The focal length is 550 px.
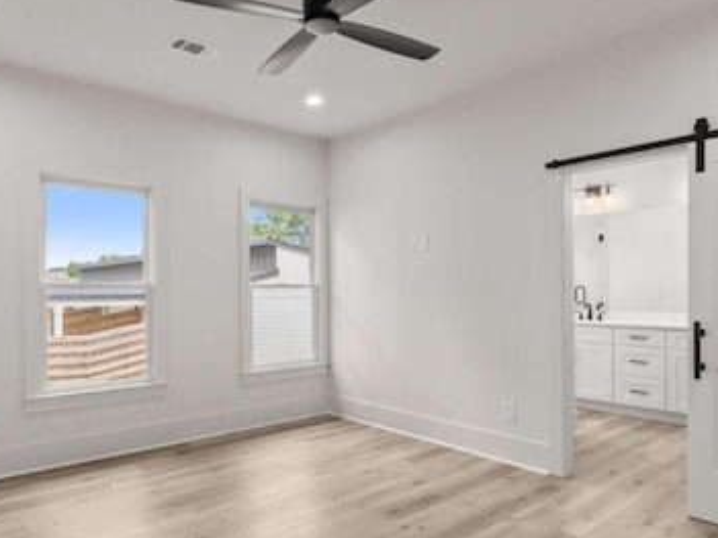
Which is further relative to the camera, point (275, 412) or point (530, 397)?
point (275, 412)

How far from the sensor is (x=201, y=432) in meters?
4.69

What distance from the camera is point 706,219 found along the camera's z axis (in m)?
3.19

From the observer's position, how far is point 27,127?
3.90 meters

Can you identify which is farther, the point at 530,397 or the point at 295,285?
the point at 295,285

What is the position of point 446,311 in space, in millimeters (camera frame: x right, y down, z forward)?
(721, 367, 4654)

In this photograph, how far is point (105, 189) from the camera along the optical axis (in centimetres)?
437

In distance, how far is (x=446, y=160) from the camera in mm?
4692

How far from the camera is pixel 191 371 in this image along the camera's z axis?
467 centimetres

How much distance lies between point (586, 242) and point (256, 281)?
4.04 metres

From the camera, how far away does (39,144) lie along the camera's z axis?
13.0ft

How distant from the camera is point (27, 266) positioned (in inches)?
152

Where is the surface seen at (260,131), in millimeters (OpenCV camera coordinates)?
(-949, -1294, 5278)

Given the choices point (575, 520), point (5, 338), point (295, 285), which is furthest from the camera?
point (295, 285)

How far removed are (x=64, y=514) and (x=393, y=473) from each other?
211 centimetres

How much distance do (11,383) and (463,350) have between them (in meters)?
3.38

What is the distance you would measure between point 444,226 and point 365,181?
1.10 meters

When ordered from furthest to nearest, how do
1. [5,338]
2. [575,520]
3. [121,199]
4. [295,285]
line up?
[295,285]
[121,199]
[5,338]
[575,520]

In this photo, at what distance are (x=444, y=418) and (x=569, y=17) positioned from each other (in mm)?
3034

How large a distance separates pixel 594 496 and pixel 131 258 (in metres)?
3.82

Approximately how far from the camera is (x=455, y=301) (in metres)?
4.59

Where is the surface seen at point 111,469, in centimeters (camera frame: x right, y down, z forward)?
(-180, 146, 386)

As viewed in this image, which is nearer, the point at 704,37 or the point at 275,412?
the point at 704,37
